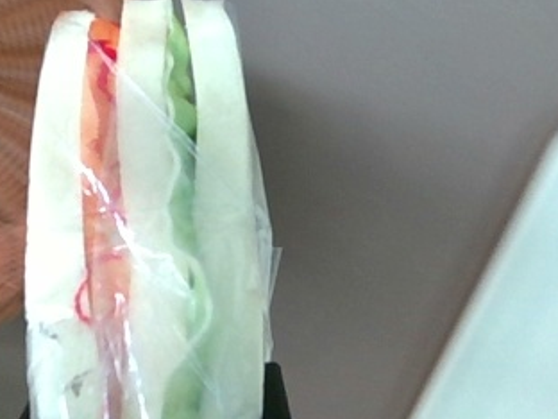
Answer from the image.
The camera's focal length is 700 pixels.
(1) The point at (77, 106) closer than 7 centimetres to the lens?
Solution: No.
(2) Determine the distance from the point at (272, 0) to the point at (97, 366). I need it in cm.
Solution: 27.5 centimetres.
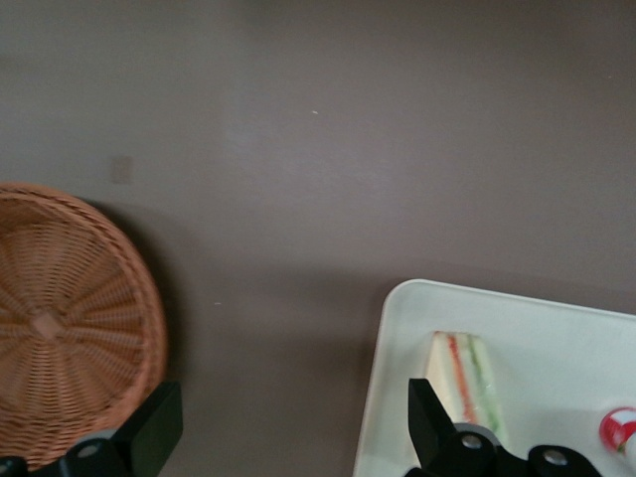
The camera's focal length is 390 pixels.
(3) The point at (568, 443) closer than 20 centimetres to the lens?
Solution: No.
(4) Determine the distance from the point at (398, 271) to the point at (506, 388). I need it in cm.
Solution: 15.7 centimetres.
